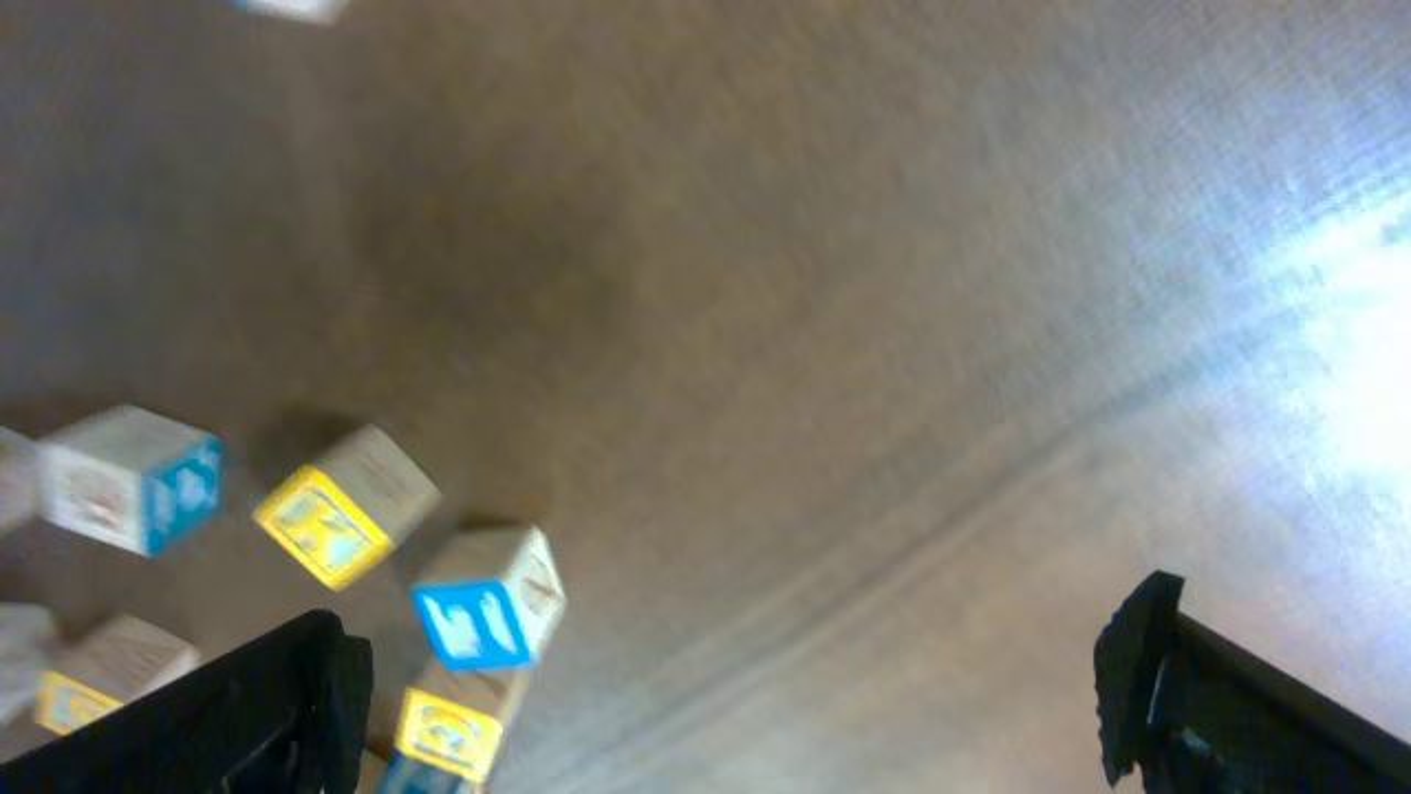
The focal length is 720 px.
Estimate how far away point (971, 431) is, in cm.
20.2
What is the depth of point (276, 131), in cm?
19.7
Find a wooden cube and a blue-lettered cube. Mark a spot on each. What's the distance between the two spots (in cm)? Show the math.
Wooden cube: at (356, 499), depth ≈ 20.1 cm
Blue-lettered cube: at (128, 466), depth ≈ 20.8 cm
Gap across the image ≈ 7.1 cm
Depth gap = 20.8 − 20.1 = 0.7 cm
Distance = √(gap across the image² + depth gap²) = √(7.1² + 0.7²) = 7.1 cm
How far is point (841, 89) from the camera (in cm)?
17.5
